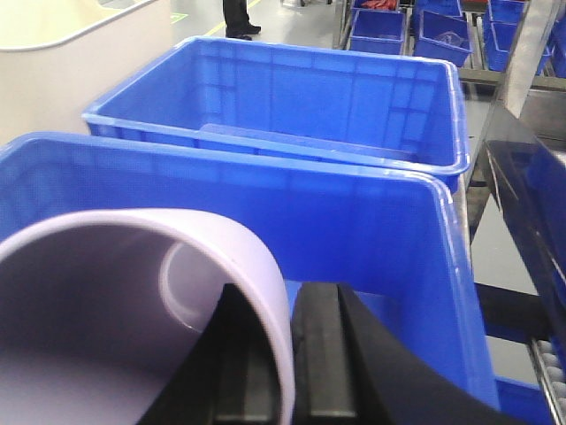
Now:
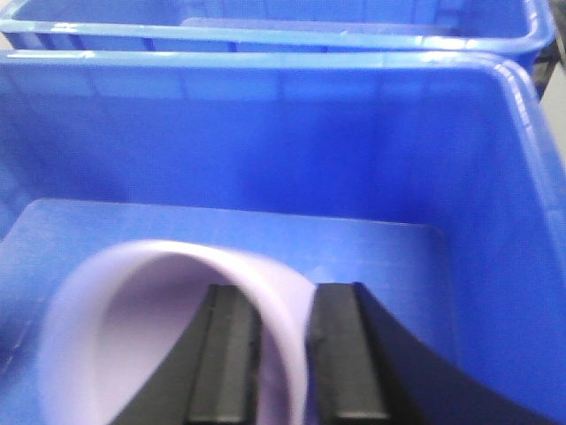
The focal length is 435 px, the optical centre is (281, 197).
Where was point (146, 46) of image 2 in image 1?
[193, 144]
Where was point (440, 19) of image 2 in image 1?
[404, 146]
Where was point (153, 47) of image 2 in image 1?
[198, 145]
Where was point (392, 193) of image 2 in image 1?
[360, 266]
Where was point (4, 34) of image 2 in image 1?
[88, 124]
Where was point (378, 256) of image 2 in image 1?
hidden
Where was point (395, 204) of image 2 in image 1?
[362, 275]
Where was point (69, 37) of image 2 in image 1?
[138, 132]
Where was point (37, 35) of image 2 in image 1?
[114, 128]
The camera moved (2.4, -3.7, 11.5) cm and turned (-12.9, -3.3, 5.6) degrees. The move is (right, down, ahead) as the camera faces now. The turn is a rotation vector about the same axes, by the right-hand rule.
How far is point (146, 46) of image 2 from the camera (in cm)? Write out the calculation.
Same point in image 1: (193, 144)
Lens distortion: small
With the camera's turn undone = (193, 144) rotated by (12.9, 3.3, -5.6) degrees = (205, 50)
Disparity in x = 205 − 146 = 59 px
Pixels from centre = 205 − 281 = -76 px
Depth = (focal length × move right − pixels from centre × move ahead) ÷ disparity = (435 × 2.4 − (-76) × 11.5) ÷ 59 = (1044 − (-874)) ÷ 59 = 1918 ÷ 59 = 32.5 cm
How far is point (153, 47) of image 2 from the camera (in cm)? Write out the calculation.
Same point in image 1: (198, 145)
Lens distortion: small
With the camera's turn undone = (198, 145) rotated by (12.9, 3.3, -5.6) degrees = (210, 50)
Disparity in x = 210 − 153 = 57 px
Pixels from centre = 210 − 281 = -71 px
Depth = (focal length × move right − pixels from centre × move ahead) ÷ disparity = (435 × 2.4 − (-71) × 11.5) ÷ 57 = (1044 − (-816.5)) ÷ 57 = 1860.5 ÷ 57 = 32.6 cm
